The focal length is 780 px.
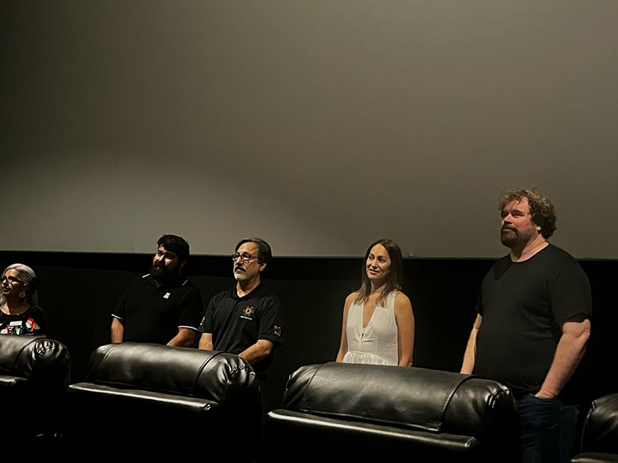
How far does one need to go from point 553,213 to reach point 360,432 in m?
2.25

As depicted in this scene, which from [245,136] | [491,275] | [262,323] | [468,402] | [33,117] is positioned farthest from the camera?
[33,117]

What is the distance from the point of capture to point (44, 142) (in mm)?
5516

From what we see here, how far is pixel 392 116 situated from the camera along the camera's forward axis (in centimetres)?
401

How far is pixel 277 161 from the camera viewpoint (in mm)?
4441

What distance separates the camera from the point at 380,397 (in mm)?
1226

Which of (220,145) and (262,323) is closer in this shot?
(262,323)

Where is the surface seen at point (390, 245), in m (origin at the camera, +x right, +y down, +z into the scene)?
(0.39, 0.07, 3.74)

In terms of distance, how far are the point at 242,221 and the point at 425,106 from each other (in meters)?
1.33

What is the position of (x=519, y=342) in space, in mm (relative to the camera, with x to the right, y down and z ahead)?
(815, 432, 3000)

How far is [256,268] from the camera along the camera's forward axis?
4.09 m

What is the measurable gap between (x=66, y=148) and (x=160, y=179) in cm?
87

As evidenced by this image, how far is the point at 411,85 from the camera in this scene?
3.95 metres

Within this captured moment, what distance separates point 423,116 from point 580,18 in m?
0.86

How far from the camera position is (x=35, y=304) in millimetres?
4542

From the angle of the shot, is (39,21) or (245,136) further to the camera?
(39,21)

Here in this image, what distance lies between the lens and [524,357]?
117 inches

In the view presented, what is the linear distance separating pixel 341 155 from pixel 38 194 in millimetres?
2469

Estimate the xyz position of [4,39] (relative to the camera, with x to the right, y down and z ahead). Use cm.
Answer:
(-225, -142, 582)

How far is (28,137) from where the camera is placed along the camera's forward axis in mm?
5602

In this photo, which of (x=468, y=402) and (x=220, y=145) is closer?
(x=468, y=402)

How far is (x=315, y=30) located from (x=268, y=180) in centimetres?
88

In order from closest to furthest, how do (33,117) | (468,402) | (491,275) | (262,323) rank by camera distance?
(468,402), (491,275), (262,323), (33,117)
